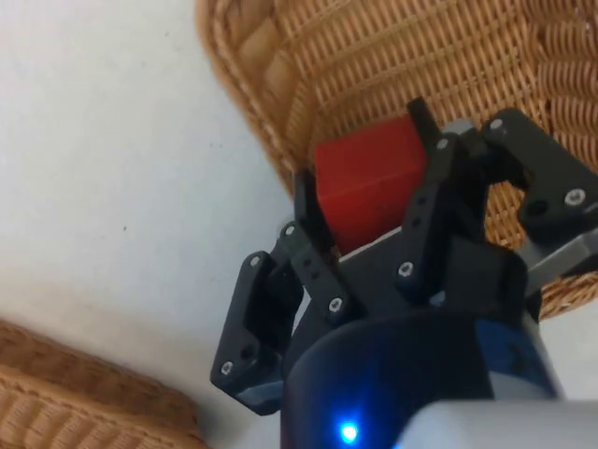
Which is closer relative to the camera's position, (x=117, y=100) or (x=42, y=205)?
(x=117, y=100)

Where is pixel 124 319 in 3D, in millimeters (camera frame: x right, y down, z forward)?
(-143, 69, 464)

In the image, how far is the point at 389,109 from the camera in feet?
1.137

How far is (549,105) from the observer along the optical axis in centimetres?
35.2

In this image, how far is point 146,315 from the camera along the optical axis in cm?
46.3

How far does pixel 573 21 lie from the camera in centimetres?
29.6

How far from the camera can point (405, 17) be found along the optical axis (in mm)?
318

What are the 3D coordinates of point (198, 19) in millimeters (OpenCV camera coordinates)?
(-47, -99, 263)

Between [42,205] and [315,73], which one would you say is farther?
[42,205]

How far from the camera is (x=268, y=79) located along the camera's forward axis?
30.4 cm

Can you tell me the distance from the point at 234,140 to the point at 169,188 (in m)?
0.059

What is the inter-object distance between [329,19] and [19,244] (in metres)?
0.273

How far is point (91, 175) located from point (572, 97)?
30.5 cm

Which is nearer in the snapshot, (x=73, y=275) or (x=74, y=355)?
(x=73, y=275)

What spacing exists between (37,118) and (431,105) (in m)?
0.245

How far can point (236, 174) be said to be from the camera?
0.389 metres

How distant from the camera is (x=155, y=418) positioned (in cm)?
46.0

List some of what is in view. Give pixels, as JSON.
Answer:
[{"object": "cube", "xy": [370, 182]}]
